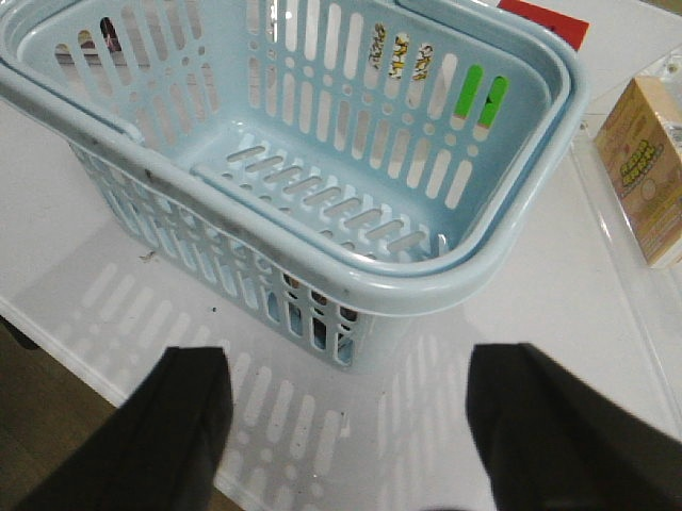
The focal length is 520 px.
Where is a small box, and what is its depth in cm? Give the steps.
Pixel: (637, 141)
Edge pixels: (638, 77), (638, 243)
Span in pixels = 243 - 77 = 166 px
Real span ≈ 15.0 cm
Depth = focal length × real span / span in pixels = 520 × 15.0 / 166 = 47.0 cm
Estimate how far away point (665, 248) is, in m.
0.435
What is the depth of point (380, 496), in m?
0.345
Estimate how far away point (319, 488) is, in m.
0.344
